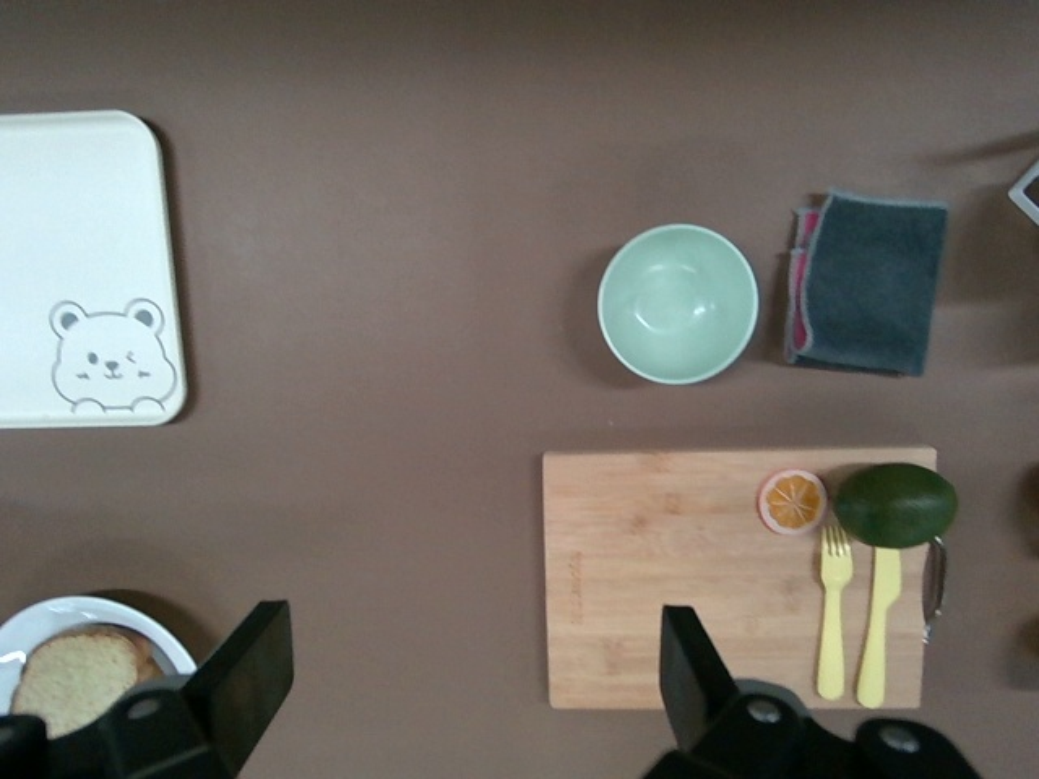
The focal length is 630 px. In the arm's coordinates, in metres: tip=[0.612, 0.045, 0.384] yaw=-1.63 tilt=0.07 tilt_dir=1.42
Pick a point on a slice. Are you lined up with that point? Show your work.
Slice: pixel (791, 499)
Going straight down, the gripper lands at: (537, 411)
Error right in the image ≈ 0.215 m
Error up in the image ≈ -0.073 m
Image right, in the arm's axes = (cos(yaw), sin(yaw)) = (cos(-1.63), sin(-1.63)) = (-0.059, -0.998)
Image up, in the arm's axes = (-sin(yaw), cos(yaw)) = (0.998, -0.059)
Move = error right × image right + error up × image up = 0.215 × (-0.059, -0.998) + (-0.073) × (0.998, -0.059) = (-0.086, -0.210) m
Goal = tip + move = (0.612, 0.045) + (-0.086, -0.210) = (0.526, -0.165) m
Distance to move = √((-0.086)² + (-0.210)²) = 0.227 m
Lined up (within 0.02 m)? 0.227 ≥ 0.02, so no
